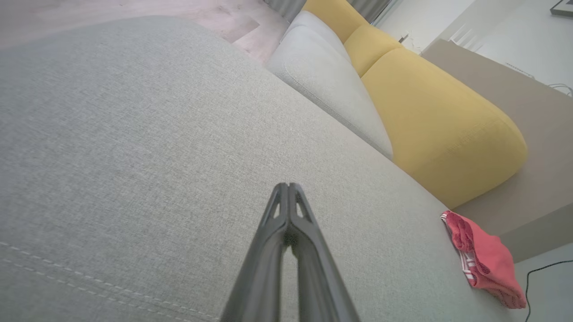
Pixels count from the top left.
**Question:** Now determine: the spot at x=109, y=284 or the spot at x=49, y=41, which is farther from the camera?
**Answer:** The spot at x=49, y=41.

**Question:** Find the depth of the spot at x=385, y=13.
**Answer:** 284.9cm.

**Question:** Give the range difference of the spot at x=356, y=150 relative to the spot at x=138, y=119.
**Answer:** 24.7cm.

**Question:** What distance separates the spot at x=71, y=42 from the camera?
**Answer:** 21.4cm.

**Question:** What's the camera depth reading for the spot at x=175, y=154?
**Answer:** 19.9cm.

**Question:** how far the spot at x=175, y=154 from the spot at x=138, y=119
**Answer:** 4.7cm.

